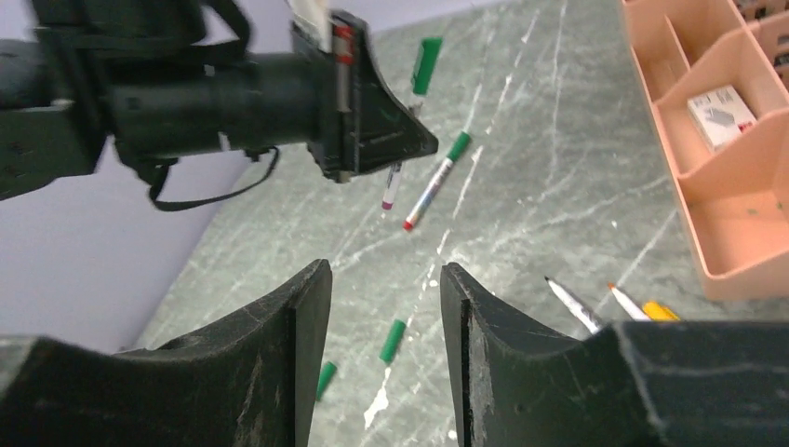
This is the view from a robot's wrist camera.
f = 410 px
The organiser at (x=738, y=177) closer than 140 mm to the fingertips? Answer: no
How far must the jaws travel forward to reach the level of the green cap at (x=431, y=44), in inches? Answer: 7.5
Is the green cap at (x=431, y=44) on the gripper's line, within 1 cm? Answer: no
